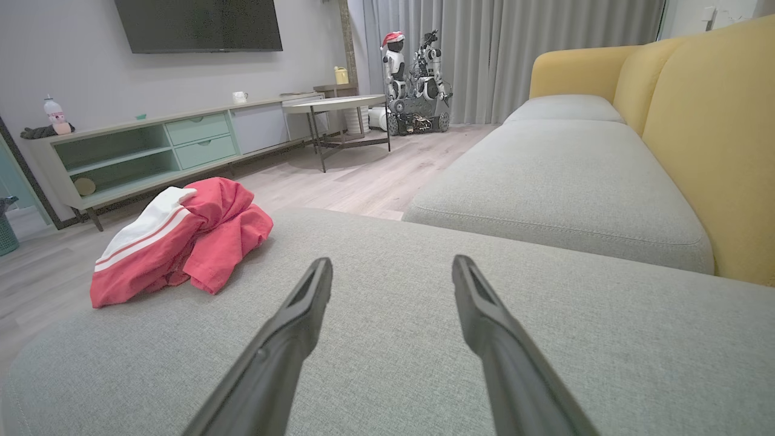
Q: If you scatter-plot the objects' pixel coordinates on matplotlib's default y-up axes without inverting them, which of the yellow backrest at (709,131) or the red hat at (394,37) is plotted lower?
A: the red hat
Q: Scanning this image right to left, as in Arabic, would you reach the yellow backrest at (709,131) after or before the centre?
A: before
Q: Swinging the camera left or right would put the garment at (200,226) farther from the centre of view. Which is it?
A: right
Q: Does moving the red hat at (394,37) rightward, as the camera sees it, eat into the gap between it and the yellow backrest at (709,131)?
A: yes
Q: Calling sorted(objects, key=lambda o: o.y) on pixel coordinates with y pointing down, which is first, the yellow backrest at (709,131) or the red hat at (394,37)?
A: the red hat
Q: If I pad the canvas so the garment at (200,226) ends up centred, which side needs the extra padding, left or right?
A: left
